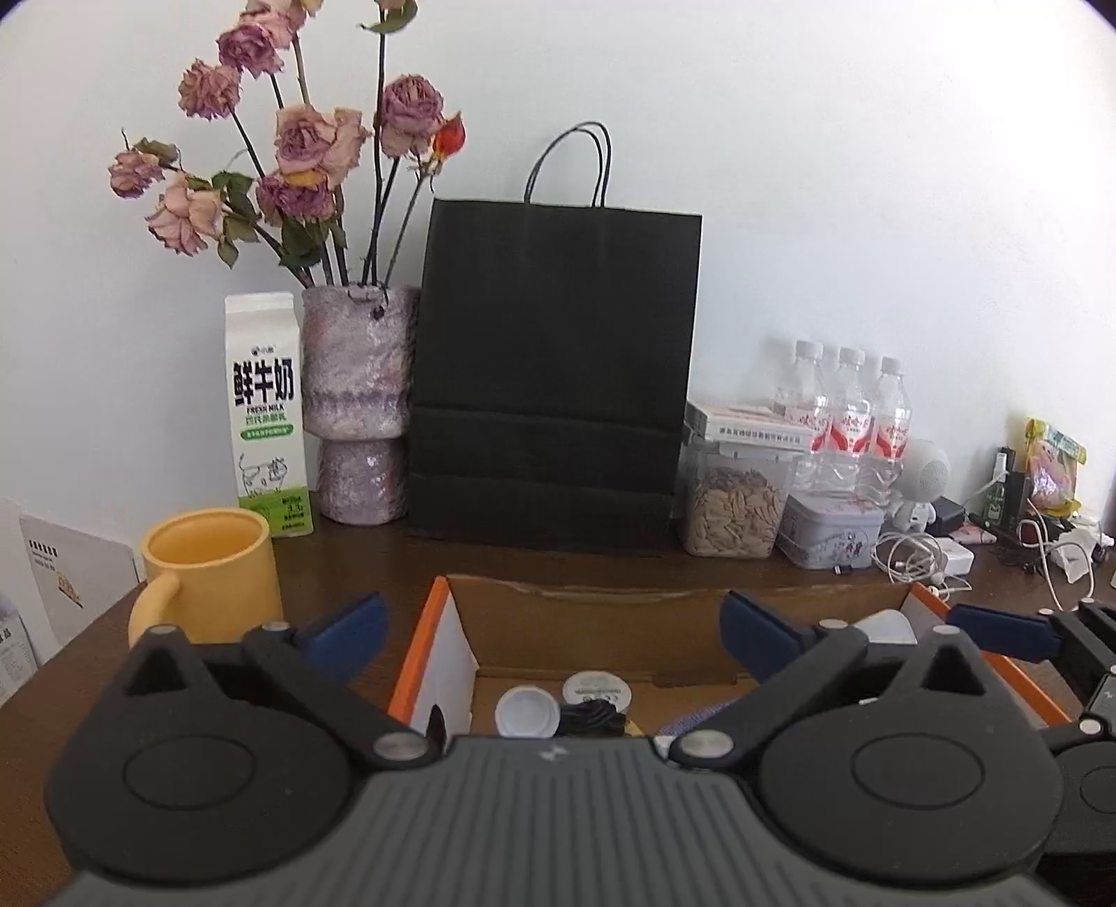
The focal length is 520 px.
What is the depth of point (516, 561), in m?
0.476
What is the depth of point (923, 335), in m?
0.549
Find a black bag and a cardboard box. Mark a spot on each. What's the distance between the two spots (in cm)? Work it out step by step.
Black bag: pixel (558, 363), depth ≈ 46.6 cm
Cardboard box: pixel (600, 615), depth ≈ 29.9 cm
Offset across the image ≈ 18.2 cm
Depth offset = 46.6 − 29.9 = 16.7 cm
Total distance = √(offset across the image² + depth offset²) = √(18.2² + 16.7²) = 24.7 cm
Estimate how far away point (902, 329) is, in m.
0.548
